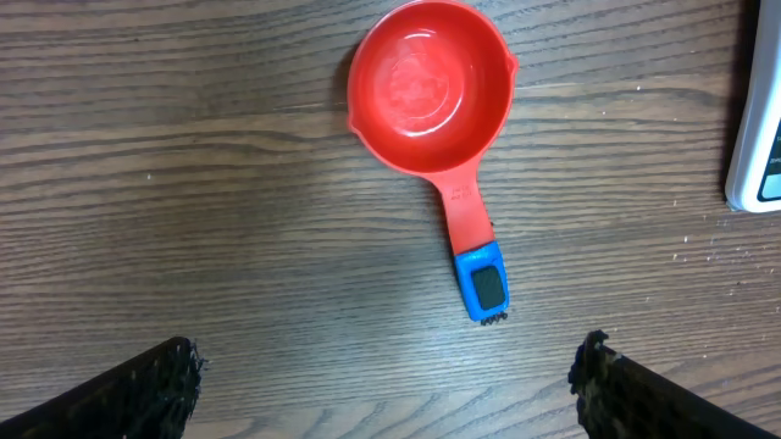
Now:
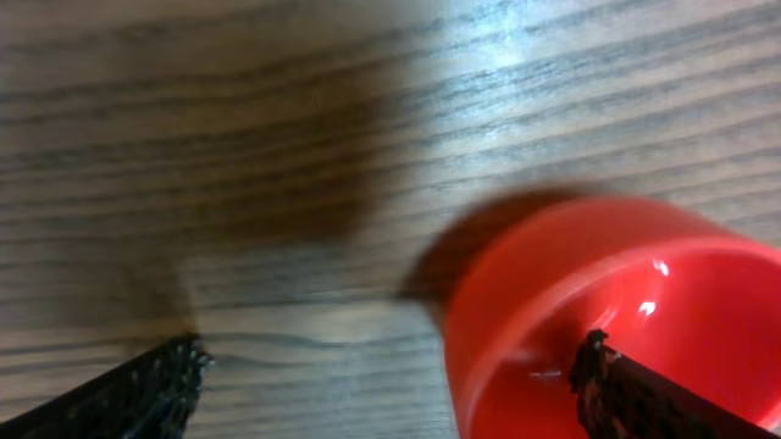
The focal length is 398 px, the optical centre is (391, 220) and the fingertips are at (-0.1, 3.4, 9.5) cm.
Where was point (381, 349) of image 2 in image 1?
[332, 143]
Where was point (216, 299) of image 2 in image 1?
[242, 108]
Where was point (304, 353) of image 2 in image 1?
[290, 144]
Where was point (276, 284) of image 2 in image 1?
[273, 100]
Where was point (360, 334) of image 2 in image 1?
[319, 133]
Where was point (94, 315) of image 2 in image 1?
[177, 117]
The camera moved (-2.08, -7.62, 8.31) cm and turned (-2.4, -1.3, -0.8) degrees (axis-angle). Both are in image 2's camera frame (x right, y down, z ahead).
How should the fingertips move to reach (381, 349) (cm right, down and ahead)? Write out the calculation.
Same point in image 1: (332, 143)
Lens distortion: small
With the camera's turn undone = (332, 143) rotated by (2.4, 1.3, 0.8) degrees = (342, 125)
Parallax in y = 125 - 349 = -224 px
Pixels from centre = 125 - 220 = -95 px
Depth = (focal length * move down - pixels from centre * move ahead) / parallax = (398 * (-7.62) - (-95) * 8.31) / (-224) = (-3032.76 - (-789.45)) / (-224) = -2243.31 / (-224) = 10.0 cm
Right of the camera = (x - centre x) * depth / focal length = (381 - 391) * 10.0 / 398 = -0.3 cm
Down from the camera = (y - centre y) * depth / focal length = (349 - 220) * 10.0 / 398 = 3.2 cm
From the fingertips = (right, down, depth) - fingertips = (-0.3, 3.2, 10.0) - (-0.1, 3.4, 9.5) = (-0.2, -0.2, 0.5) cm
Between the fingers? yes
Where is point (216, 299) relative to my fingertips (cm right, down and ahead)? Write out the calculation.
Same point in image 1: (242, 108)
Lens distortion: small
With the camera's turn undone = (242, 108) rotated by (2.4, 1.3, 0.8) degrees = (252, 89)
Parallax in y = 89 - 299 = -210 px
Pixels from centre = 89 - 220 = -131 px
Depth = (focal length * move down - pixels from centre * move ahead) / parallax = (398 * (-7.62) - (-131) * 8.31) / (-210) = (-3032.76 - (-1088.61)) / (-210) = -1944.15 / (-210) = 9.3 cm
Right of the camera = (x - centre x) * depth / focal length = (216 - 391) * 9.3 / 398 = -4.1 cm
Down from the camera = (y - centre y) * depth / focal length = (299 - 220) * 9.3 / 398 = 1.8 cm
From the fingertips = (right, down, depth) - fingertips = (-4.1, 1.8, 9.3) - (-0.1, 3.4, 9.5) = (-4.0, -1.6, -0.2) cm
Between the fingers? maybe
